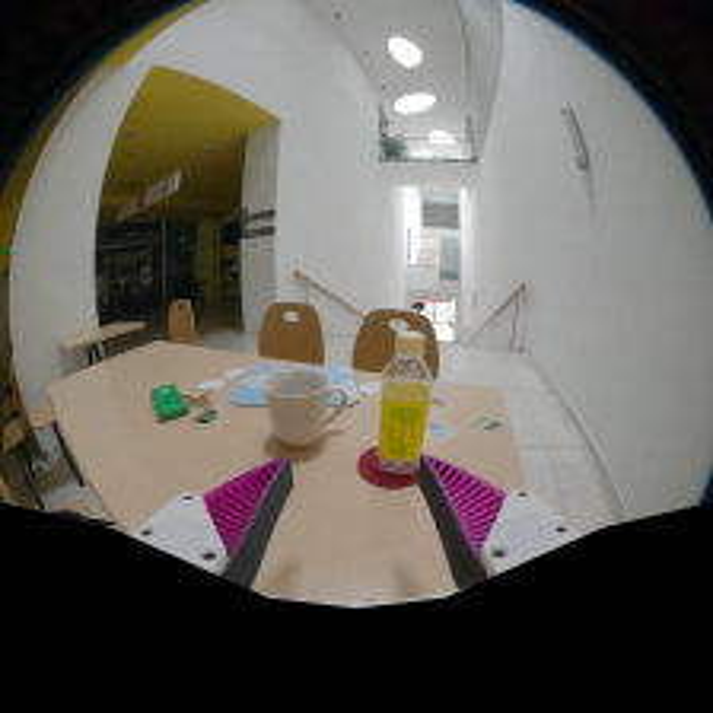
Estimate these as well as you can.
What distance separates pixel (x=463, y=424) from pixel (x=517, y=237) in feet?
13.2 feet
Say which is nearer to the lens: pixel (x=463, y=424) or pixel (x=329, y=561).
pixel (x=329, y=561)
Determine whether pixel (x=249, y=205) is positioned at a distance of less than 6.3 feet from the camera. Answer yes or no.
no
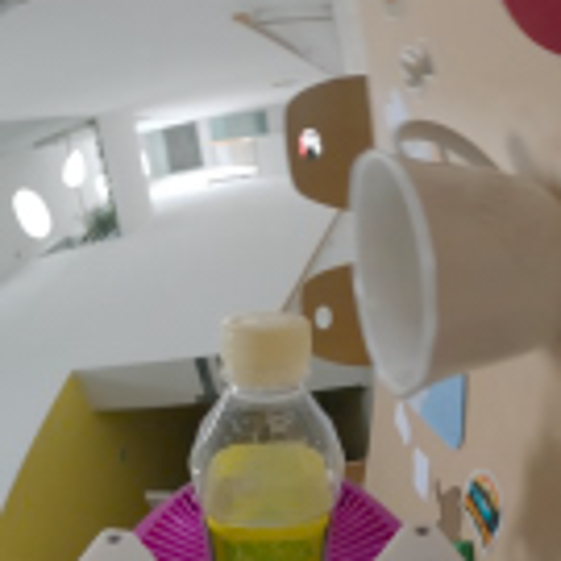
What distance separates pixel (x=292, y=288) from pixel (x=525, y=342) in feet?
13.9 feet
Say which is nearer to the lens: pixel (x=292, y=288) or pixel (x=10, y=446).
pixel (x=10, y=446)
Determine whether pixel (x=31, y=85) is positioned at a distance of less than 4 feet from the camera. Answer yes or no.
no
